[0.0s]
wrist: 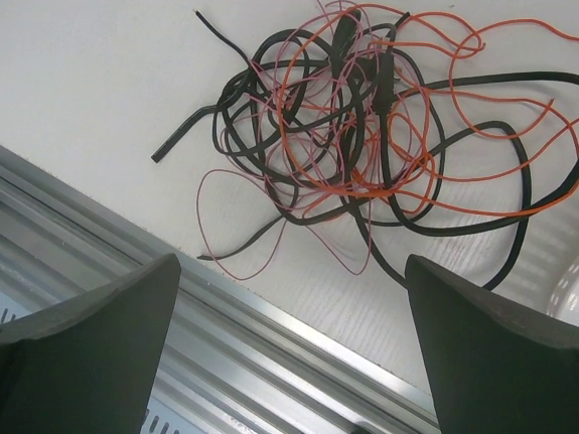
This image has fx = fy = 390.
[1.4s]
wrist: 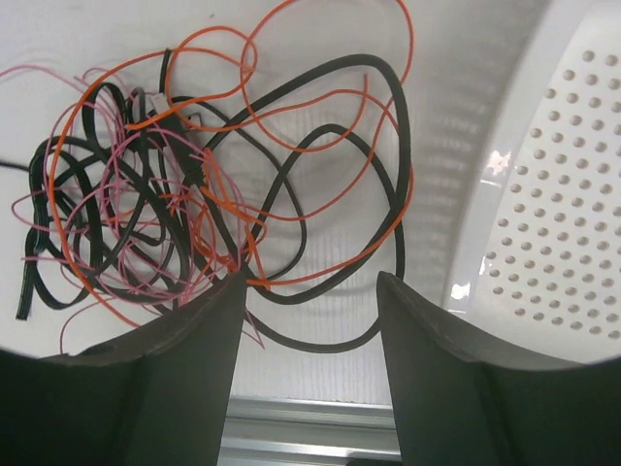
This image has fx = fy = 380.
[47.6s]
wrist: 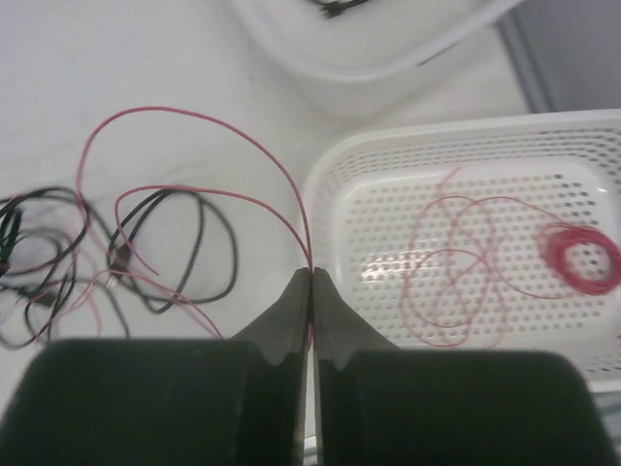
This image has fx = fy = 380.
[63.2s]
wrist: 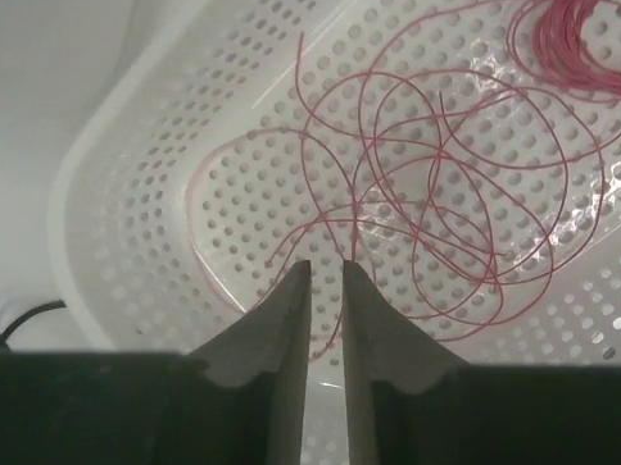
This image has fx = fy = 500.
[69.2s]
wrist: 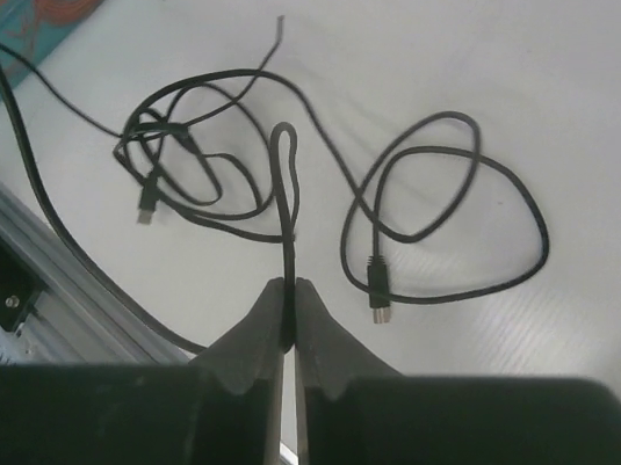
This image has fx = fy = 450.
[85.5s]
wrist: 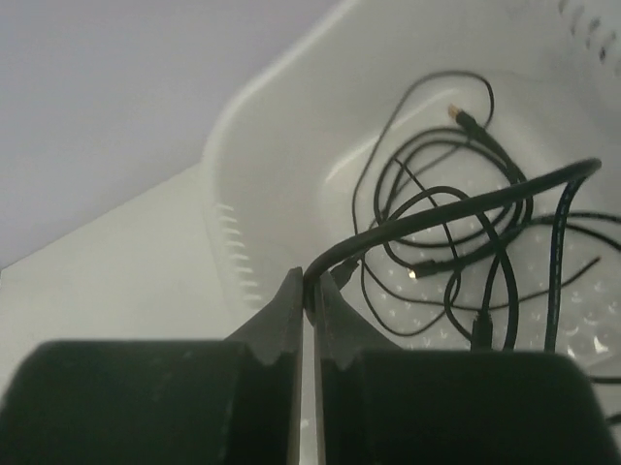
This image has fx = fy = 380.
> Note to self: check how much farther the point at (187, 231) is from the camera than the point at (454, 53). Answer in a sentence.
The depth offset of the point at (187, 231) relative to the point at (454, 53) is 21.7 cm.
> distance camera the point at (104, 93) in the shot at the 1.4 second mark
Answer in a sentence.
By my estimate, the point at (104, 93) in the shot at the 1.4 second mark is 23.2 cm from the camera.
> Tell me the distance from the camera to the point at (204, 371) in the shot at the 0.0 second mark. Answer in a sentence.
The distance from the camera to the point at (204, 371) in the shot at the 0.0 second mark is 33.3 cm.
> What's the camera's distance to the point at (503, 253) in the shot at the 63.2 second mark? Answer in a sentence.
From the lens, the point at (503, 253) in the shot at the 63.2 second mark is about 27.4 cm away.
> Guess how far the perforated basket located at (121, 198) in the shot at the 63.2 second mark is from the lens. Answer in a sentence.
In camera coordinates, the perforated basket located at (121, 198) in the shot at the 63.2 second mark has a depth of 27.5 cm.
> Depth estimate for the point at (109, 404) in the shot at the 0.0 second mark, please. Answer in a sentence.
From the lens, the point at (109, 404) in the shot at the 0.0 second mark is about 9.6 cm away.
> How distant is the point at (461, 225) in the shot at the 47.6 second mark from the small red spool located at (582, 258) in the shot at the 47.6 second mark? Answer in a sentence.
The small red spool located at (582, 258) in the shot at the 47.6 second mark and the point at (461, 225) in the shot at the 47.6 second mark sit about 13.0 cm from each other.
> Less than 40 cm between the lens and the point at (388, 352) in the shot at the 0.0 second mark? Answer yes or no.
yes
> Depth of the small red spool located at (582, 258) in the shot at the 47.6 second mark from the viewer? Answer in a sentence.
Seen from the camera, the small red spool located at (582, 258) in the shot at the 47.6 second mark lies at a depth of 39.9 cm.
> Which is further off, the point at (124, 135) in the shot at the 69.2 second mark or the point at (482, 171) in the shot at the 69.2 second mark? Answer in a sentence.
Between the point at (124, 135) in the shot at the 69.2 second mark and the point at (482, 171) in the shot at the 69.2 second mark, the object deeper in the scene is the point at (124, 135) in the shot at the 69.2 second mark.
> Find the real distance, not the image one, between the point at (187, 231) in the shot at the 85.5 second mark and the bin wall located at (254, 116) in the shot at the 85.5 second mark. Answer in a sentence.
A straight line from the point at (187, 231) in the shot at the 85.5 second mark to the bin wall located at (254, 116) in the shot at the 85.5 second mark would be 26.6 cm long.
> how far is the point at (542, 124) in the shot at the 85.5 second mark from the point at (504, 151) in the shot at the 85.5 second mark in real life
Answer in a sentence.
The distance separating the point at (504, 151) in the shot at the 85.5 second mark and the point at (542, 124) in the shot at the 85.5 second mark is roughly 3.5 cm.
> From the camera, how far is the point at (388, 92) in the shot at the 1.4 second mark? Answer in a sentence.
Measured from the camera, the point at (388, 92) in the shot at the 1.4 second mark is 21.7 cm away.
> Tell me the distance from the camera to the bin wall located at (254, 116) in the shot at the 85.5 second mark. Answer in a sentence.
The camera sees the bin wall located at (254, 116) in the shot at the 85.5 second mark at a depth of 33.4 cm.
